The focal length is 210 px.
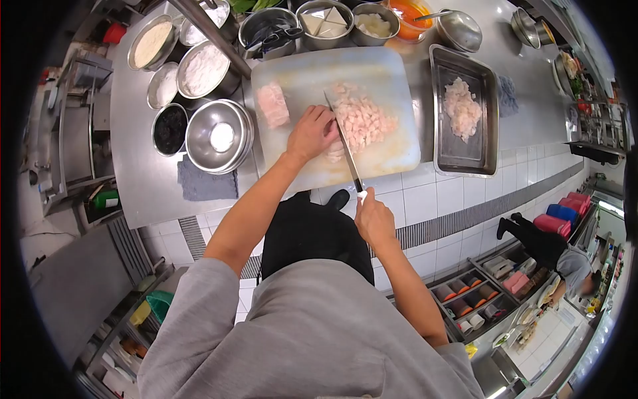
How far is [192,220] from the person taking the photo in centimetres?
132.1

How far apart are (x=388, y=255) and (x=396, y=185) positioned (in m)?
1.09

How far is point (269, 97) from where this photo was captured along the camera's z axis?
36.1cm

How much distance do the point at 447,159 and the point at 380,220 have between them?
12.39 inches

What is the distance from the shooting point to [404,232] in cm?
153.0

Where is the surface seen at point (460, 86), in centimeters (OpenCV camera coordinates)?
(39.6, -32.7, 45.6)

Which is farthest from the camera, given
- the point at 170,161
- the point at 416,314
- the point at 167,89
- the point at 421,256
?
the point at 421,256

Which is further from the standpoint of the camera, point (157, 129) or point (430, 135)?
point (430, 135)

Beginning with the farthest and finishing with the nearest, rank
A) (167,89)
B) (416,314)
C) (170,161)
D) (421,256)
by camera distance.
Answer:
(421,256) → (170,161) → (167,89) → (416,314)

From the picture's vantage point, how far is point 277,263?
1.528 ft

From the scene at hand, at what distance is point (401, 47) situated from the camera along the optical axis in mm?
441

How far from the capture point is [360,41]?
42.2cm

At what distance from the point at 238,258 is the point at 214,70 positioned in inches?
17.65

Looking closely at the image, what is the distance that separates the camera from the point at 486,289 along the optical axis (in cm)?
112.1

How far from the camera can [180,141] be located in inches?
15.01

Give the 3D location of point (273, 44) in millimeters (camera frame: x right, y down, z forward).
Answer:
(-120, -329, 342)

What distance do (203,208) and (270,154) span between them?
258mm

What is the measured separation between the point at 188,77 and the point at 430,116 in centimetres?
67.3

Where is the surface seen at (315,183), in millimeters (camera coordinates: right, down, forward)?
(-33, -31, 500)

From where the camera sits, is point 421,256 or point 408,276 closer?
point 408,276

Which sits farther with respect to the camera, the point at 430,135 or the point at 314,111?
the point at 430,135

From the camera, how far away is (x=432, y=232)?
1.56m

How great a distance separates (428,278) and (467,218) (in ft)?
2.16
